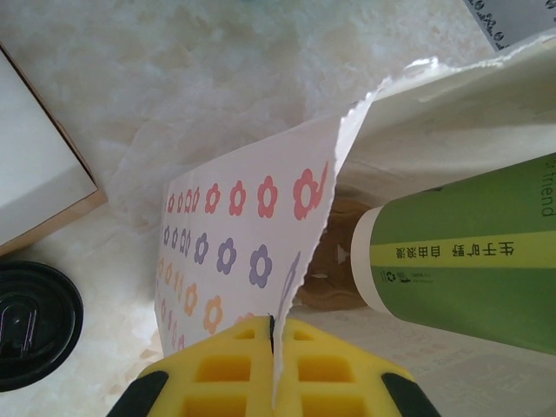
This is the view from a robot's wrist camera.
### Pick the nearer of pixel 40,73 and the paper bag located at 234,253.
paper bag located at 234,253

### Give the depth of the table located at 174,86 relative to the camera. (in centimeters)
33.5

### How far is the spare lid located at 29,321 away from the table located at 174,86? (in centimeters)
23.8

